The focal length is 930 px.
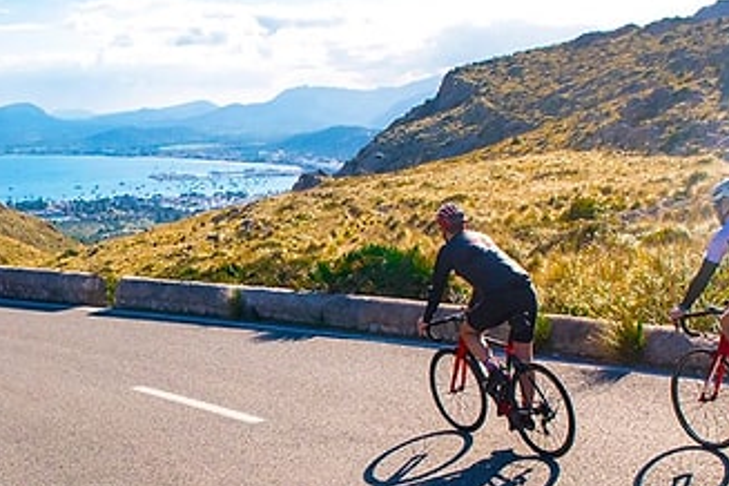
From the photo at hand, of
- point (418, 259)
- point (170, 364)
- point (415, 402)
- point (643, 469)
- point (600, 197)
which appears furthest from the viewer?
point (600, 197)

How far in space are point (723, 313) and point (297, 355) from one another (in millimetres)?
5152

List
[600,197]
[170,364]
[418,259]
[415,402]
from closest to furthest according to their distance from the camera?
[415,402] < [170,364] < [418,259] < [600,197]

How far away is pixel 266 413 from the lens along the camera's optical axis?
322 inches

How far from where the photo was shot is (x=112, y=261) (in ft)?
108

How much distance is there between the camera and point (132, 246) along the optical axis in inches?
1656

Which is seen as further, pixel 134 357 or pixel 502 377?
pixel 134 357

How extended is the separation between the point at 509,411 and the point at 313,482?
63.3 inches

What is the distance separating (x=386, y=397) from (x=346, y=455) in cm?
170

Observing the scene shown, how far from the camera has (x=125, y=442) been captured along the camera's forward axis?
7.53 m

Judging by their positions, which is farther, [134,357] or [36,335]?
[36,335]

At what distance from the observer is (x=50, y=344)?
41.8 ft

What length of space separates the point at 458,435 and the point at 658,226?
13.9m

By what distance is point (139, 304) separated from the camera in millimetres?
15772

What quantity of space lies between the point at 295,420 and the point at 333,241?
622 inches

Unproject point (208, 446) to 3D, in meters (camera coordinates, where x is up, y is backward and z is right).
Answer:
(-1.63, -7.27, -1.24)

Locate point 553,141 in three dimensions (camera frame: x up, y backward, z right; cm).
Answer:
(850, -8120, 1584)

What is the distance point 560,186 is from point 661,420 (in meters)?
32.2

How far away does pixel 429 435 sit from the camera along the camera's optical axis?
7442 mm

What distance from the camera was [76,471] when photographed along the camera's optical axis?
6.85 meters

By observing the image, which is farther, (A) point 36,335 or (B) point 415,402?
(A) point 36,335

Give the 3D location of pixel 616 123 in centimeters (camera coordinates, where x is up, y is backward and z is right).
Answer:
(953, -7805, 2011)

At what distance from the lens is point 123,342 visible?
41.2 ft
